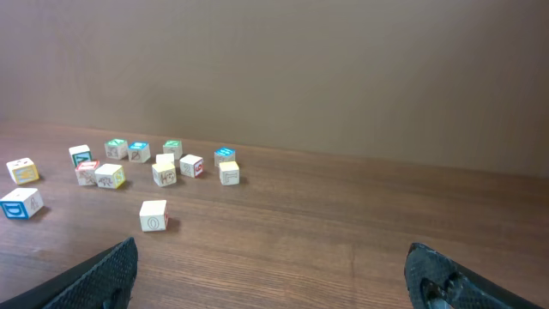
In a NumPy image array indexed as img[row, col] with row 0 at the top, is the row index of the blue-trimmed cube at pixel (226, 154) smaller than that of the pale cube at pixel (153, 213)?
Answer:
Yes
Would a line sliding down from the top of the photo reach the blue-trimmed cube at pixel (226, 154) before the pale cube at pixel (153, 213)?
Answer:
Yes
To move the pale cube at pixel (153, 213) toward the middle of the image, do I slide it left or right?
Answer:
Right
In a frame centered on the oval-marked cube at pixel (21, 202) with image x pointing right, is the x coordinate of the pale cube at pixel (153, 213) negative or positive?
Answer:
Positive
If the camera fired its flash, would the blue-trimmed cube at pixel (226, 154) catch less of that light than the pale cube at pixel (153, 213)?
Answer:
Yes
To approach the blue-trimmed cube at pixel (226, 154) from the side away from the oval-marked cube at pixel (21, 202), do I come in from the right or left, in the camera view?
Answer:
Right
